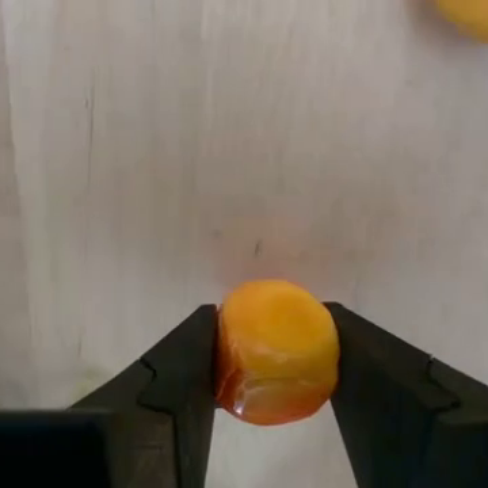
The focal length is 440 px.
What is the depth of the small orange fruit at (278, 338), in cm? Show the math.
Real span ≈ 2.9 cm
Edge pixels: (275, 424), (281, 280)
Apparent span = √((281 − 275)² + (424 − 280)²) = 144 px
Depth = focal length × real span ÷ apparent span = 440 × 2.9 ÷ 144 = 8.9 cm
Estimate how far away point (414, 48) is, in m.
0.096
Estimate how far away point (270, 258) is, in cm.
11.7
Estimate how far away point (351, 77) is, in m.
0.099
